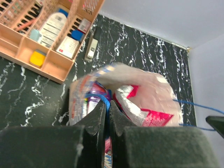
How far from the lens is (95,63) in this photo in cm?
59.4

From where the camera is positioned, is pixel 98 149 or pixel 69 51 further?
pixel 69 51

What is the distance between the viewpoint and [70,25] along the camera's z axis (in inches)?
22.99

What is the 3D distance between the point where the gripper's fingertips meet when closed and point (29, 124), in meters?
0.393

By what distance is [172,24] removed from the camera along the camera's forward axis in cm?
75.4

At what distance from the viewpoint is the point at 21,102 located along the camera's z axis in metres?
0.437

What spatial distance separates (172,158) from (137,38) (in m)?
0.781

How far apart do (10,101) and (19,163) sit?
1.617 feet

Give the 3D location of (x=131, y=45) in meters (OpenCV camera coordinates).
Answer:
(0.114, -0.203, 0.714)

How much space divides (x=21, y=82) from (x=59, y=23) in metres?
0.250

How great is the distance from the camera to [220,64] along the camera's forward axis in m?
0.778

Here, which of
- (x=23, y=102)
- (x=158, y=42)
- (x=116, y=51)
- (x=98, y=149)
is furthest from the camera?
(x=158, y=42)

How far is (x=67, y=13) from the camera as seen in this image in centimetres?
56.7

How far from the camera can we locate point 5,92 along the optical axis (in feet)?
1.395

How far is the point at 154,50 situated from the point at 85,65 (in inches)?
17.07

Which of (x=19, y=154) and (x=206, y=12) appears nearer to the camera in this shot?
(x=19, y=154)

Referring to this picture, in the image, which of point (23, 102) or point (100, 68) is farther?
point (100, 68)

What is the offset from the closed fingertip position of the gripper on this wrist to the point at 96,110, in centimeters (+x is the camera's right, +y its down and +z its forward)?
(-0.8, 0.2, -4.0)

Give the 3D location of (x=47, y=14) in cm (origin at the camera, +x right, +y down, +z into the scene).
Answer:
(-22.9, -25.9, 49.8)

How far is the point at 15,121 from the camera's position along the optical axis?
0.416m

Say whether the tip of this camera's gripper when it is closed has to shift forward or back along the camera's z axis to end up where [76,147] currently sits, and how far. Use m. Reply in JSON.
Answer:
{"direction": "back", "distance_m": 0.117}

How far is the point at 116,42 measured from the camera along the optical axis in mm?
676

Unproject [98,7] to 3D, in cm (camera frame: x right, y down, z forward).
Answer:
(-4.1, -30.1, 53.0)

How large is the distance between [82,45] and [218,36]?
820 mm

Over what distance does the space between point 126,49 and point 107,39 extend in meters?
0.110

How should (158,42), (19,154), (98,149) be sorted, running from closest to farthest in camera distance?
(19,154)
(98,149)
(158,42)

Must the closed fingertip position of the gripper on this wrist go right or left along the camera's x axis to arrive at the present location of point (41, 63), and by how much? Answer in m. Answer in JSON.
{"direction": "left", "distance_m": 0.220}
